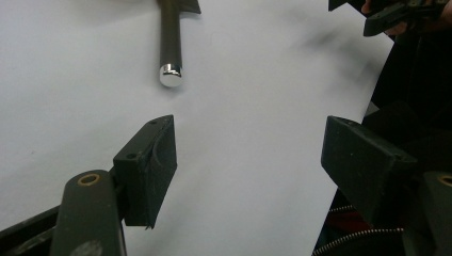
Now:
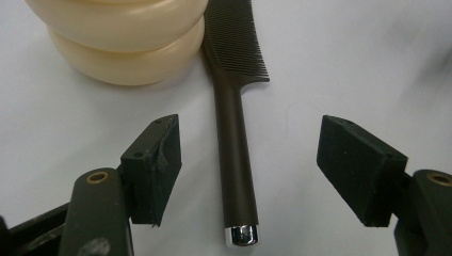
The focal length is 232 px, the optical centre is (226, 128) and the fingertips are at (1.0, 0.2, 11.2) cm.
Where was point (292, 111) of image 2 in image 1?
[215, 35]
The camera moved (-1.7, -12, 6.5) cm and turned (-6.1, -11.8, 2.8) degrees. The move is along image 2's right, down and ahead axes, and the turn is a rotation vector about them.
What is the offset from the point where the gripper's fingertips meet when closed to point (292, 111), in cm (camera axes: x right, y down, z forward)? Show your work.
Match in image 1: (215, 35)
Lens distortion: small
With the camera's turn undone = (215, 35) rotated by (6.1, 11.8, -2.8) degrees = (258, 3)
Disparity in y = 3 - 111 = -108 px
Pixels from centre = 3 - 128 = -125 px
Depth = (focal length × move down - pixels from centre × move ahead) / disparity = (232 × (-12) - (-125) × 6.5) / (-108) = (-2784 - (-812.5)) / (-108) = -1971.5 / (-108) = 18.3 cm
Right of the camera = (x - centre x) × depth / focal length = (292 - 226) × 18.3 / 232 = 5.2 cm
Down from the camera = (y - centre y) × depth / focal length = (111 - 128) × 18.3 / 232 = -1.3 cm
From the fingertips = (right, down, depth) - fingertips = (5.2, -1.3, 18.3) - (1.0, 0.2, 11.2) = (4.2, -1.5, 7.1) cm
Would closing now pinch that exact spot? no
